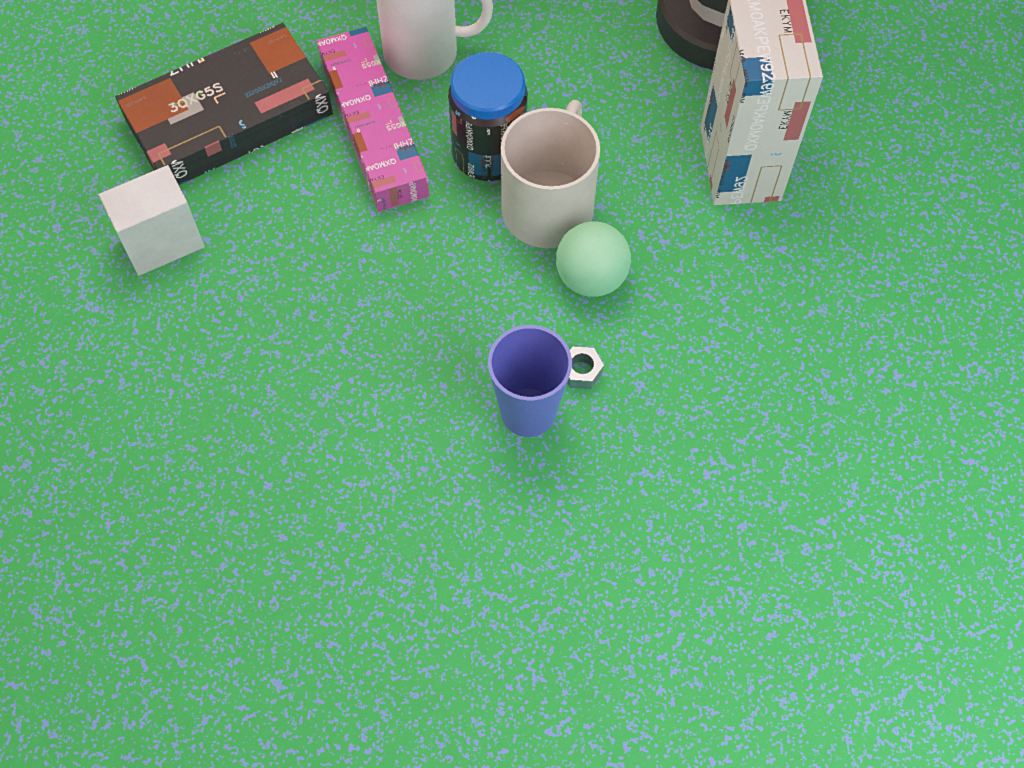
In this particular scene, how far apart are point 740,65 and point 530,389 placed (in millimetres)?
324

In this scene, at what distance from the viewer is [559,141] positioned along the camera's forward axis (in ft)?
3.922

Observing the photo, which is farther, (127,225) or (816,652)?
(127,225)

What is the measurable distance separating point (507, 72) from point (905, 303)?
0.415m

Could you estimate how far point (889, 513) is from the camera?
1.095 m

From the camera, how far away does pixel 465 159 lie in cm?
121.3

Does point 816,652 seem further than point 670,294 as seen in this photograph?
No

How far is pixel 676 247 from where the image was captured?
1.208 metres

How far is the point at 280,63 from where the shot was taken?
1.253 meters

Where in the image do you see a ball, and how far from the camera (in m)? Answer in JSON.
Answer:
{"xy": [593, 259], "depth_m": 1.130}

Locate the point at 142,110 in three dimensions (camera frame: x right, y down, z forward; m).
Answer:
(-0.348, -0.258, 1.229)

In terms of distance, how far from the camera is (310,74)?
1.248 m

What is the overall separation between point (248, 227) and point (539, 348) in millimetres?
321

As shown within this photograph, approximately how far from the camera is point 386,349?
3.807 ft

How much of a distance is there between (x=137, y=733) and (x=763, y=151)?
71.5 cm

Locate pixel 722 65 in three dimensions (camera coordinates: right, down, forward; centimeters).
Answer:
(18.5, -28.0, 114.7)

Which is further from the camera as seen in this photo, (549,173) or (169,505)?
(549,173)

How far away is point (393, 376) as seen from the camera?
114.9 cm
